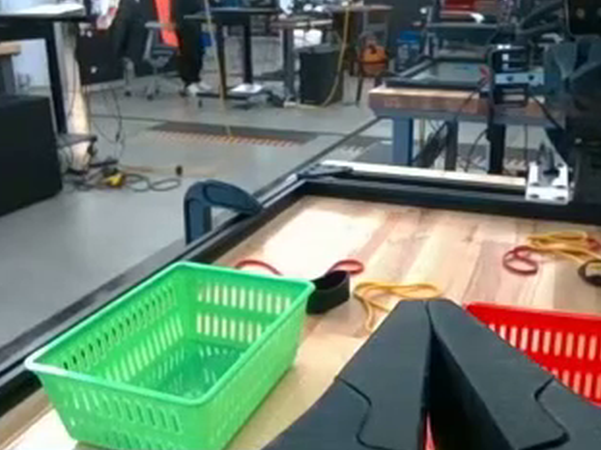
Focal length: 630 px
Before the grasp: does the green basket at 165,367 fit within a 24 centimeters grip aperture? Yes.
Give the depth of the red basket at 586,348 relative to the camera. Along the camera's viewing axis, the red basket at 586,348 is 39.7 centimeters out.
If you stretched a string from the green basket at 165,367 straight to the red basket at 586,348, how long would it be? In the real scene, the green basket at 165,367 and the red basket at 586,348 are separated by 28.2 centimeters, point to point.
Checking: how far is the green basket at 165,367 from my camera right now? The green basket at 165,367 lies at roughly 43.2 centimeters from the camera.
